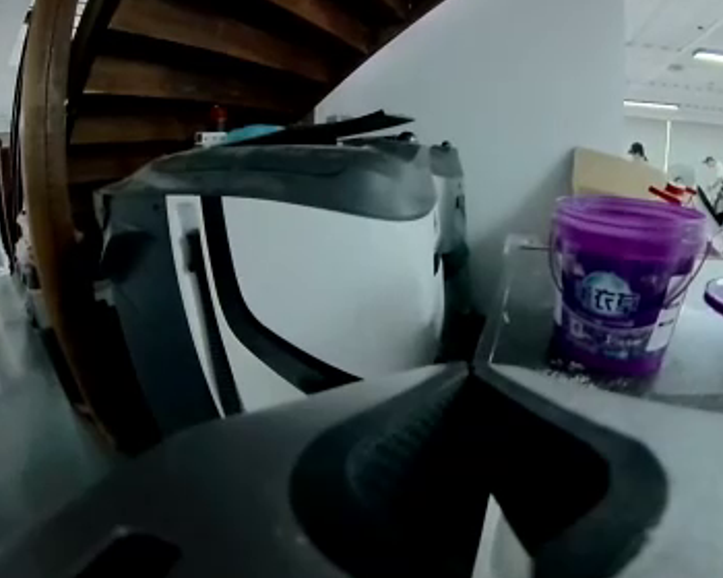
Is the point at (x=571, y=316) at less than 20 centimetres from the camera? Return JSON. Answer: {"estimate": false}
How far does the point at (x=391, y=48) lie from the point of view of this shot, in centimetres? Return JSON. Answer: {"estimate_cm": 129.7}
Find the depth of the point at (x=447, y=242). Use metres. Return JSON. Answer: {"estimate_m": 1.115}
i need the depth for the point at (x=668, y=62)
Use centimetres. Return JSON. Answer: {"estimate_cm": 175.3}
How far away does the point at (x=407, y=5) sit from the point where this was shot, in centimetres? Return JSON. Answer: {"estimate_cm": 113.4}
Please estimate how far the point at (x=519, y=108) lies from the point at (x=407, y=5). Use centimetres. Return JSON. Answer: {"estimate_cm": 78.8}
